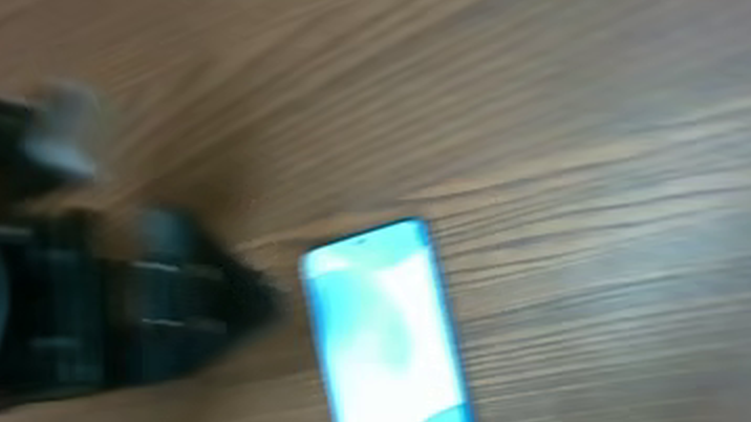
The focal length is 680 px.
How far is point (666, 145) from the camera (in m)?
0.330
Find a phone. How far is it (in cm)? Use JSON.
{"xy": [401, 412], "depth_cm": 35.8}
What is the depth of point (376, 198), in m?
0.378
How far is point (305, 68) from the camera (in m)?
0.398
